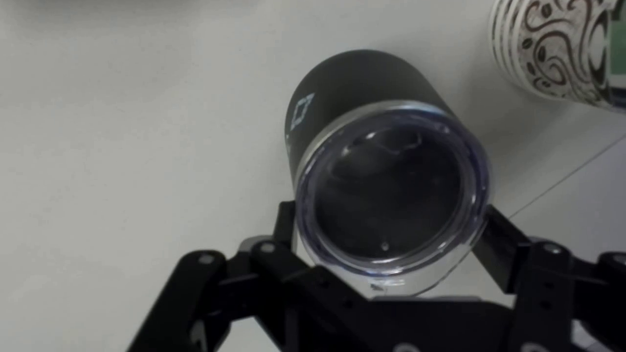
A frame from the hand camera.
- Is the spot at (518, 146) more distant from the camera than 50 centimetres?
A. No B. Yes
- A.
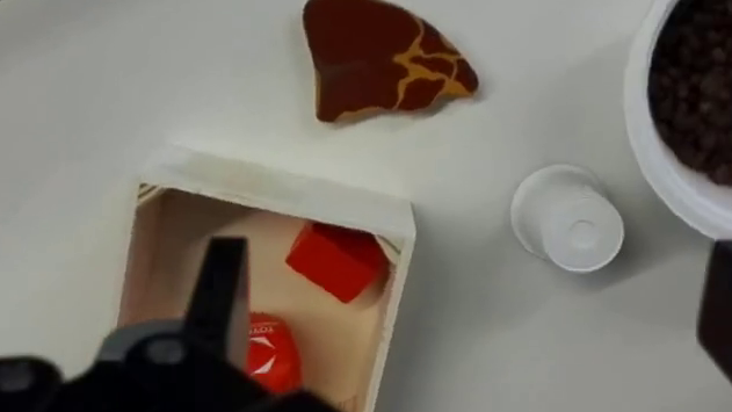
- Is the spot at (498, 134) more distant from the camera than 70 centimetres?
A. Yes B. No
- B.
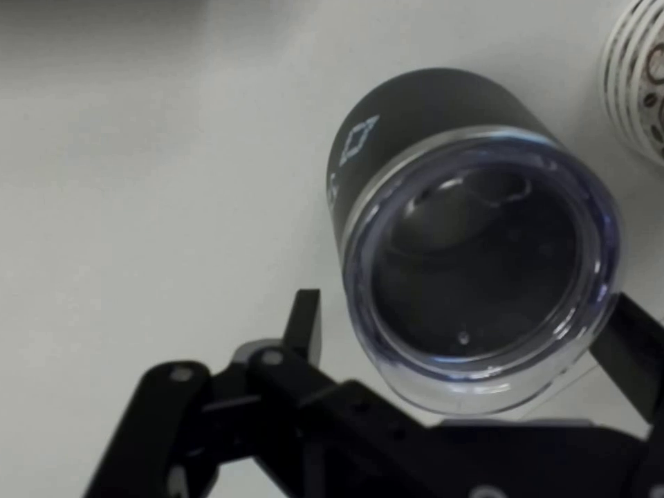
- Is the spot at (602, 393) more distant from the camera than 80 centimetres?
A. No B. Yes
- A.
